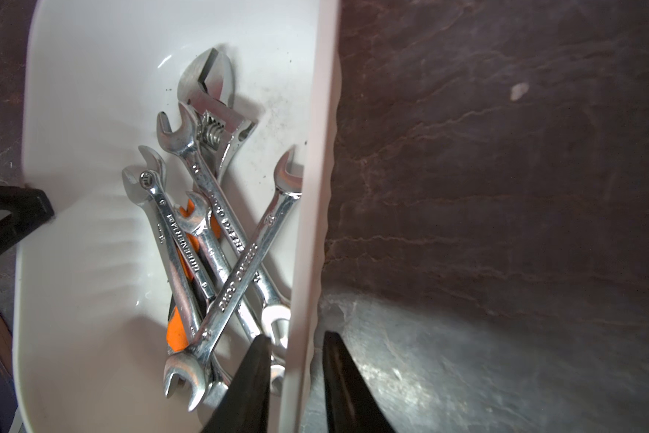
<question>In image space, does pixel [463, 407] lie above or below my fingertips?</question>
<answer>below</answer>
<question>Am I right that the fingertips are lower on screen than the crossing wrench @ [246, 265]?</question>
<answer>yes</answer>
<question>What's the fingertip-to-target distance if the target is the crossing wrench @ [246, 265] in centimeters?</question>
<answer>5.7 cm</answer>
